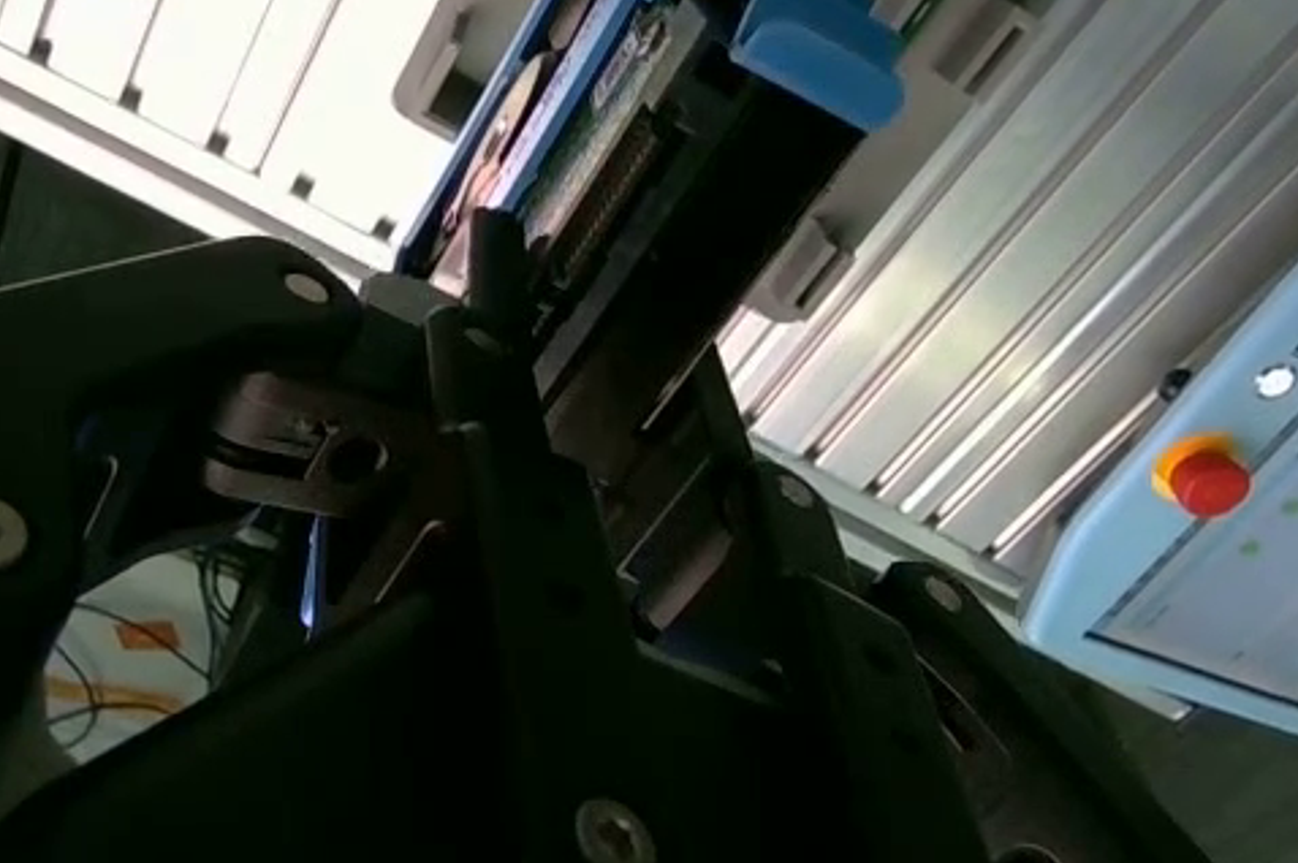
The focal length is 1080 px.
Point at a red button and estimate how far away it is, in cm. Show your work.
Pixel: (1234, 495)
Edges: (1164, 498), (1240, 456)
Apparent size = sqrt((1240 - 1164)^2 + (498 - 456)^2) = 87 px
Actual size: about 3.6 cm
Depth = focal length * actual size / apparent size = 1080 * 3.6 / 87 = 44.7 cm
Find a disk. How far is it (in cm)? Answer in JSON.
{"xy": [691, 115], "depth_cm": 12.6}
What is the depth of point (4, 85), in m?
0.45
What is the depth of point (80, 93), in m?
0.45
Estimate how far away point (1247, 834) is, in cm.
202.2
